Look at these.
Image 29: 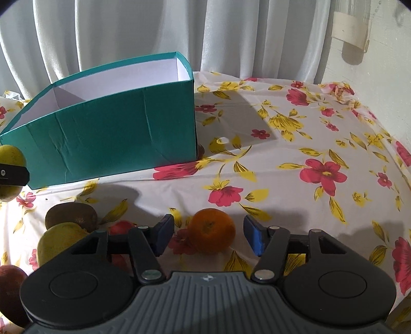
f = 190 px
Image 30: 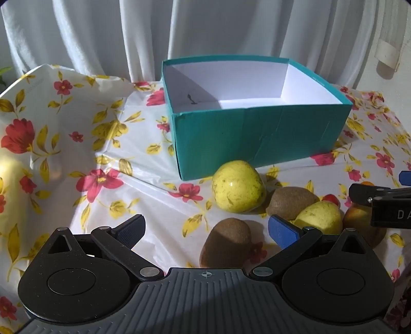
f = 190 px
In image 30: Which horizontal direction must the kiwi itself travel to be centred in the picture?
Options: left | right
left
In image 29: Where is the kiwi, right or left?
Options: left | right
left
